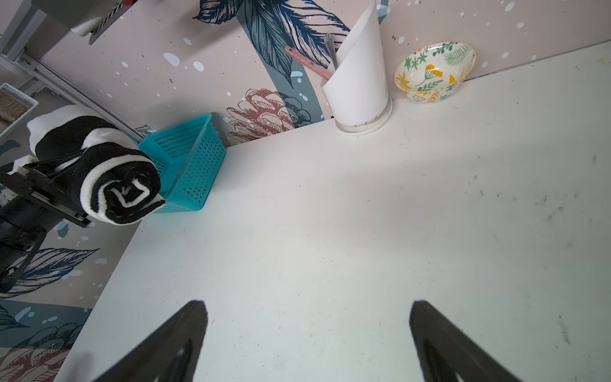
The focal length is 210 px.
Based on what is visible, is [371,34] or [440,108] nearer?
[371,34]

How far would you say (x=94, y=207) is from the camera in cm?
31.0

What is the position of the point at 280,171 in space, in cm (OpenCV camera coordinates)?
(-5.7, -3.8, 49.3)

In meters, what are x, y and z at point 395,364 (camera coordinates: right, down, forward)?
(0.103, 0.185, 0.243)

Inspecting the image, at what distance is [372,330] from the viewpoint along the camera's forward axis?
26.6 cm

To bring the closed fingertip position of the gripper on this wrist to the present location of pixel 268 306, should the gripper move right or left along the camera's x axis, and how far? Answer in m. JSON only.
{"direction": "left", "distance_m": 0.059}

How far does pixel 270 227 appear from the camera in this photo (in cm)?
42.0

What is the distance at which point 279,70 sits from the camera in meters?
0.492

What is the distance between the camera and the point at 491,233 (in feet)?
0.881

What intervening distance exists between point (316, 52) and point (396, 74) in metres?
0.166

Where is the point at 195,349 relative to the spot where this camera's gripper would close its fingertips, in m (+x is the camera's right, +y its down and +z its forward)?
(-0.046, 0.011, -0.007)

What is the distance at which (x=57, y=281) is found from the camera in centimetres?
54.8

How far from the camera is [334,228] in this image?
1.183ft

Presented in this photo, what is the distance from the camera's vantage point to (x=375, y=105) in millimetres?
389

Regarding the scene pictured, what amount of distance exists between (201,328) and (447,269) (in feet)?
0.940

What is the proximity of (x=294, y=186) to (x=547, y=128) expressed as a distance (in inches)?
15.75

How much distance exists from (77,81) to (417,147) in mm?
931

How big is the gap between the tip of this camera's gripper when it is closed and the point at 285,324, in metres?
0.260

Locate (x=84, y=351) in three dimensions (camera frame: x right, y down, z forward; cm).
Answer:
(-48.9, 33.5, 47.2)

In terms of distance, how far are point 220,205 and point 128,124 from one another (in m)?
0.515

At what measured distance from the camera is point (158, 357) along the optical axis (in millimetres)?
67

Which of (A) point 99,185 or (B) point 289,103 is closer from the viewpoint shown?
(A) point 99,185

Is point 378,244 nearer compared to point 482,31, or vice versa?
point 378,244

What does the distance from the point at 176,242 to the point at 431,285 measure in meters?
0.531

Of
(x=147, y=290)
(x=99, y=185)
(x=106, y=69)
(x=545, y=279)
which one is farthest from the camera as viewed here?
(x=106, y=69)

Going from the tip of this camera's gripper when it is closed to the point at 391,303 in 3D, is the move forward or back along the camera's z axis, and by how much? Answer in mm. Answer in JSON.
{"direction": "forward", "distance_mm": 177}

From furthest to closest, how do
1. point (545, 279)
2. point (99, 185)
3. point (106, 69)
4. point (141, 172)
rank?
point (106, 69)
point (141, 172)
point (99, 185)
point (545, 279)
